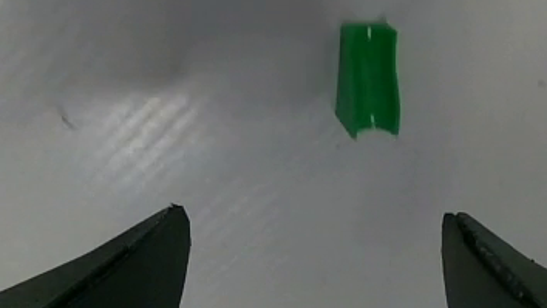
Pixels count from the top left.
Gripper needs to go left or right to reach the small dark green lego? -> Right
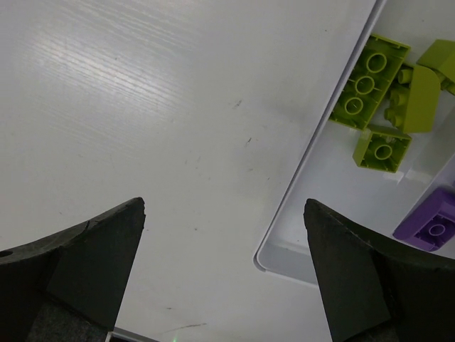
Gripper needs to go left or right to reach the purple brick? -> Right
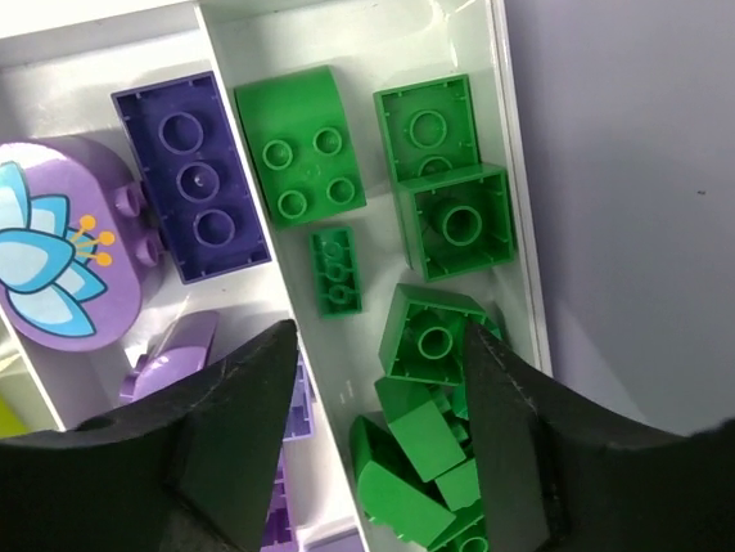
Gripper needs to go left or right to reach the green lego at pixel (292,117)? -> Left
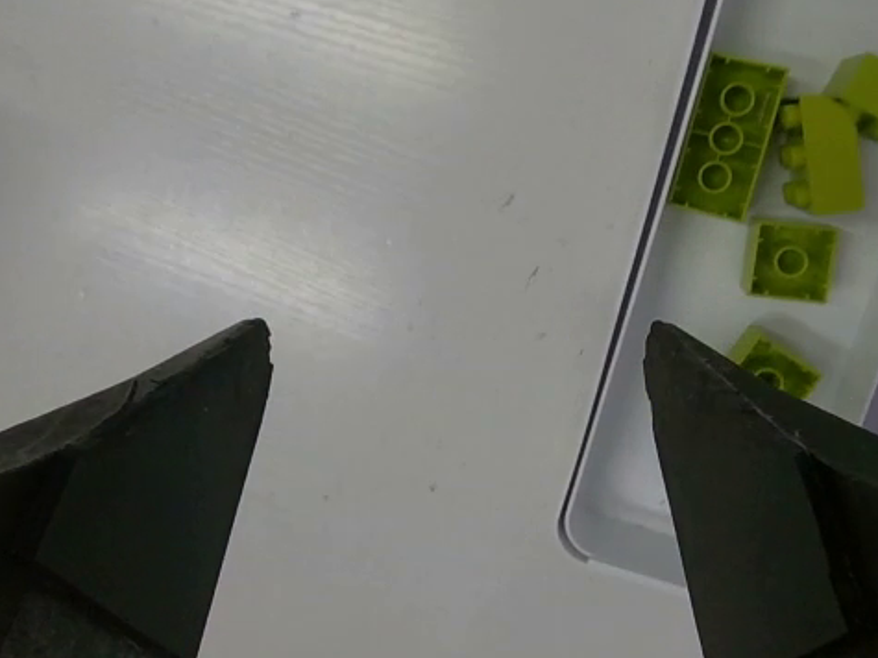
Gripper needs to go left or right to reach the yellow-green brick at pixel (821,148)? -> Right
